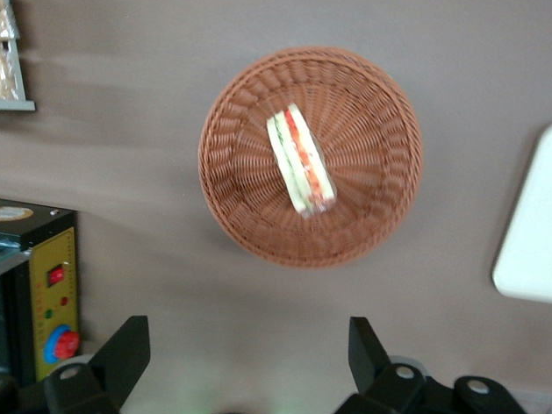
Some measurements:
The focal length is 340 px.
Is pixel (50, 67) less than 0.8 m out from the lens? Yes
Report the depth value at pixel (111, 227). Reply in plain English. It's roughly 0.548 m from the lens.
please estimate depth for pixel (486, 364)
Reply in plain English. 0.577 m from the camera.
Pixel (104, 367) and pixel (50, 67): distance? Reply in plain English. 0.524 m or so.
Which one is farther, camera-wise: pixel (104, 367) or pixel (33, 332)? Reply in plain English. I'd go with pixel (33, 332).
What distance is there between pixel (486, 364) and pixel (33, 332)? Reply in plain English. I'd say 0.717 m.
